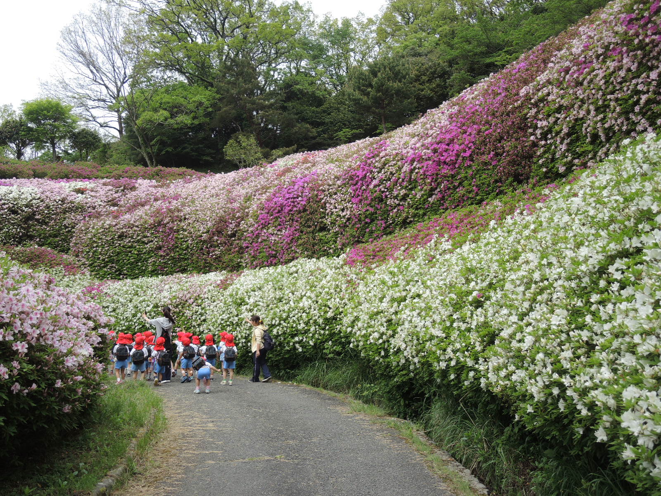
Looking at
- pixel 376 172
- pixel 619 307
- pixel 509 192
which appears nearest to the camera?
pixel 619 307

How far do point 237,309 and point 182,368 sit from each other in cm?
186

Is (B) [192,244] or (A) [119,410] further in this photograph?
(B) [192,244]

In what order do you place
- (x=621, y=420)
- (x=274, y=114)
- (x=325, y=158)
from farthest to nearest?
(x=274, y=114)
(x=325, y=158)
(x=621, y=420)

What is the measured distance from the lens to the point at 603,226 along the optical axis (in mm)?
3881

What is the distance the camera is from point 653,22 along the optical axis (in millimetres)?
6344

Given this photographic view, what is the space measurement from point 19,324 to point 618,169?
18.8 feet

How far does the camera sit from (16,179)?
24.8 meters

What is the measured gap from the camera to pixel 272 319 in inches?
387

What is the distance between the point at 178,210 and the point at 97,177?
11.9 metres

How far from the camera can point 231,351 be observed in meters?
9.66

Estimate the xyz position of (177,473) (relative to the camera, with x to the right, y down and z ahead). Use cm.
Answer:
(-147, 216, 450)

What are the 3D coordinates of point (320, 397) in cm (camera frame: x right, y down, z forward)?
(-16, 245, 766)

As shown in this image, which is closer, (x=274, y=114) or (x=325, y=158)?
(x=325, y=158)

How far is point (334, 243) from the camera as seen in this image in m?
12.2

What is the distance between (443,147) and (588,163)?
3441 millimetres

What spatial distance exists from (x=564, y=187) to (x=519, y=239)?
5.97 ft

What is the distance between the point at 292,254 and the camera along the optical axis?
13180mm

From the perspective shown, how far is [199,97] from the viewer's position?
35812 mm

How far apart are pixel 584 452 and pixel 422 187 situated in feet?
24.7

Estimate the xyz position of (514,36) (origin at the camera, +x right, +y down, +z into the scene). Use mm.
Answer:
(10430, -12002, 26609)

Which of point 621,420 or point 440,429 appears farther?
point 440,429

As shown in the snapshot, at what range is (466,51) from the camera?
97.9 ft
